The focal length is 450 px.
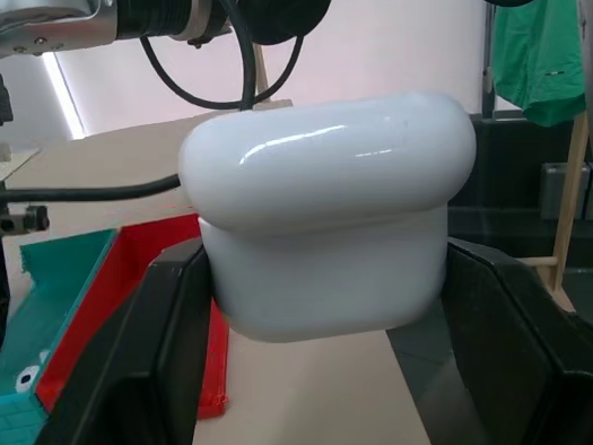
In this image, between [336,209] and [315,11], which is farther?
[315,11]

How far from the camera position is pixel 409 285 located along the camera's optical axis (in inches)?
3.46

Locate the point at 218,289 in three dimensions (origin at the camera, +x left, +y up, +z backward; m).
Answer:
(0.016, -0.014, -0.089)

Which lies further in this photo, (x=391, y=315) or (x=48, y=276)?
(x=48, y=276)

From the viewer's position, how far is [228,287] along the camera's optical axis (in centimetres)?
8.8

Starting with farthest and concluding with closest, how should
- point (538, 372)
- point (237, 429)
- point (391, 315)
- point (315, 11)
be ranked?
1. point (315, 11)
2. point (237, 429)
3. point (391, 315)
4. point (538, 372)

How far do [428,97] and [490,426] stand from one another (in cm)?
5.6

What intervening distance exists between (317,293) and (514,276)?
36 mm

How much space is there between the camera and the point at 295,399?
197 millimetres

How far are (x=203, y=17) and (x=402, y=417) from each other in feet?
0.78

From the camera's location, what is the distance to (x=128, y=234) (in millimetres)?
309

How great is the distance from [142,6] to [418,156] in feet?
0.71

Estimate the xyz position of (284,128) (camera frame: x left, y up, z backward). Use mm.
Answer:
(2, 16, -73)

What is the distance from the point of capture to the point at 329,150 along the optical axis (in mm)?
72

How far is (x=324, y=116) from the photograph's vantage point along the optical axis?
0.07 meters

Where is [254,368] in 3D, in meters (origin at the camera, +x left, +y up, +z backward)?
(0.021, -0.073, -0.216)

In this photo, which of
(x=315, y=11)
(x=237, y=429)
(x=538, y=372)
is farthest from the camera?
(x=315, y=11)

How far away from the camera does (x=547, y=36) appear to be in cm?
76.0

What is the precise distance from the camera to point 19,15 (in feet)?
0.64

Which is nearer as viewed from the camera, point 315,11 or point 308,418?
point 308,418

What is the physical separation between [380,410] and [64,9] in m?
0.23

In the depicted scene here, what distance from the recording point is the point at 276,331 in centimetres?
9.1
